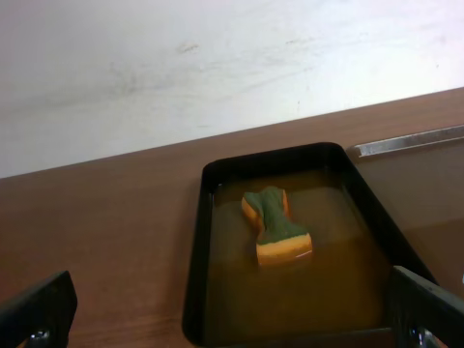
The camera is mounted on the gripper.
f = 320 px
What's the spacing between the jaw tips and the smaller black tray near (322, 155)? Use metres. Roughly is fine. roughly 0.36 m
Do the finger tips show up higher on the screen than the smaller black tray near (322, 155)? no
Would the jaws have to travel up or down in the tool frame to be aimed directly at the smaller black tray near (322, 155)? down
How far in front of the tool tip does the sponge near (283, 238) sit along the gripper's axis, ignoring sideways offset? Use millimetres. roughly 181 mm
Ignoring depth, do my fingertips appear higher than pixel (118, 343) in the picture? yes
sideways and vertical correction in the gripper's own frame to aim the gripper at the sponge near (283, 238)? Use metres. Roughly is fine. 0.05 m to the right, 0.12 m down
